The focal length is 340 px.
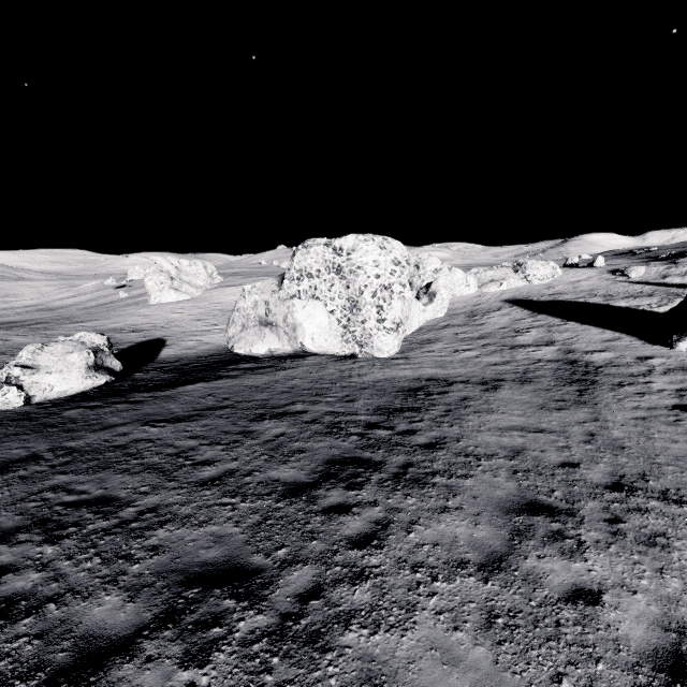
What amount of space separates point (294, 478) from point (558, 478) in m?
6.15

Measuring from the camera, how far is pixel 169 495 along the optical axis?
25.1 ft

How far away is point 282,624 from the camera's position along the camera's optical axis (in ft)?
15.2

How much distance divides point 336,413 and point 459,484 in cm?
542

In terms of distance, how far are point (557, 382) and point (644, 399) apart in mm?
2812

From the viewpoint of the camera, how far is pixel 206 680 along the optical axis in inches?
157

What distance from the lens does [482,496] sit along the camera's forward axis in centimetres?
731

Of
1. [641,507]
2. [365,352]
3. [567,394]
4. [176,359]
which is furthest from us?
[176,359]

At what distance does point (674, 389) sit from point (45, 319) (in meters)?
73.0

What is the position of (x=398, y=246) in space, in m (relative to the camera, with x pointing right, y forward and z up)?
(3.34, 20.75, 5.87)

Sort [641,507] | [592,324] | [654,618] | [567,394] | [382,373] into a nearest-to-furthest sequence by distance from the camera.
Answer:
[654,618] < [641,507] < [567,394] < [382,373] < [592,324]

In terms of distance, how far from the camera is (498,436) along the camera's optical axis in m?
10.1

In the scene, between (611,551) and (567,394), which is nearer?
(611,551)

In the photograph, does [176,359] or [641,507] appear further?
[176,359]

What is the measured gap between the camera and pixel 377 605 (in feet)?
16.0

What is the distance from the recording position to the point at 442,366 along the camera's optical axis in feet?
58.7

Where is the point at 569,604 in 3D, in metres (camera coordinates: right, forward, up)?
(3.18, 4.84, -3.68)

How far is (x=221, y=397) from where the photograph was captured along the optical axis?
1489 centimetres

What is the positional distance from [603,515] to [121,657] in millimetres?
8162

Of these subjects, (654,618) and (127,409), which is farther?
(127,409)

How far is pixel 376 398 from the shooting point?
539 inches

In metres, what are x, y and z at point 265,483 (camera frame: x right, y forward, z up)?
(-1.82, 8.02, -3.27)

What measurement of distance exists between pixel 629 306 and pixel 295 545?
99.3ft
